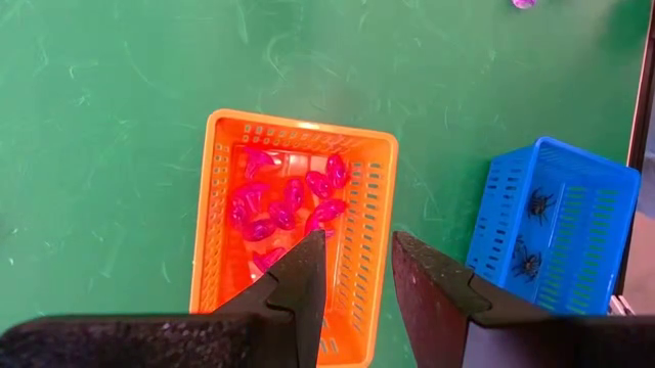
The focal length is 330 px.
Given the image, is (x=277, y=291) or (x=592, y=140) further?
(x=592, y=140)

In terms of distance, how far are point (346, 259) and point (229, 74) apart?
0.158 m

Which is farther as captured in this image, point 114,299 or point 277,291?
point 114,299

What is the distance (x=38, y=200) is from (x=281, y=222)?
154 mm

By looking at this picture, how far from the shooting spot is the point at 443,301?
0.224 feet

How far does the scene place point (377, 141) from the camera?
206 mm

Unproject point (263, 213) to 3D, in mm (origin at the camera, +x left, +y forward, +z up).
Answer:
(48, 241, -19)

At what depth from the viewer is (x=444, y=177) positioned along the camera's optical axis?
28.3 cm

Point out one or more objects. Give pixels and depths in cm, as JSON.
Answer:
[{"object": "blue tray", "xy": [573, 175], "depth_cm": 29.1}, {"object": "orange tray", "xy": [374, 221], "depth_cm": 21.7}]

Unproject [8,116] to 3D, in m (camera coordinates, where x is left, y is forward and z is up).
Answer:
(0.194, 0.199, 0.043)

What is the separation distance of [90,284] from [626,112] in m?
0.498

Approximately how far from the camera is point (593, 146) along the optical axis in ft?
1.072

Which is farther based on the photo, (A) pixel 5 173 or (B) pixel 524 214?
(B) pixel 524 214

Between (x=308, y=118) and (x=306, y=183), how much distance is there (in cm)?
4.9

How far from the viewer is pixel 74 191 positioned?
0.691ft

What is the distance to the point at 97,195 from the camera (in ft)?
0.704

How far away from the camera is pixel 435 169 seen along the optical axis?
0.920 ft

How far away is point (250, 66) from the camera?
23.4 centimetres
